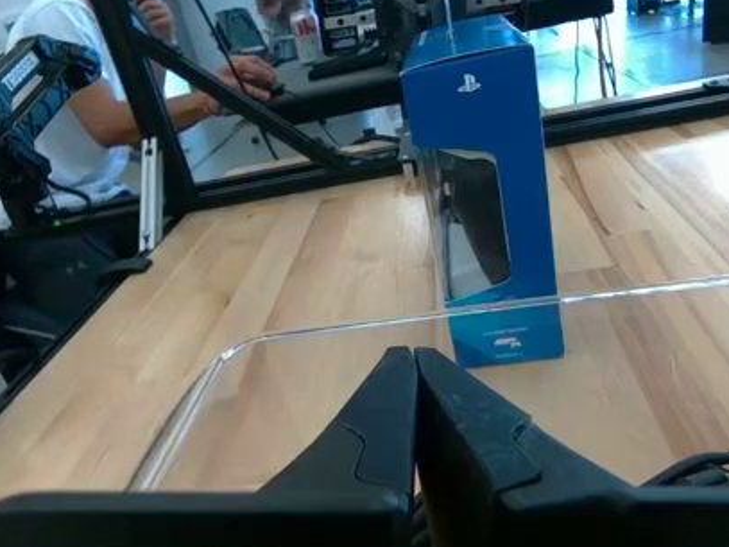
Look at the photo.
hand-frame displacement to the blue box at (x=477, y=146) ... right: 4.6 cm, up: 1.0 cm and forward: 20.6 cm
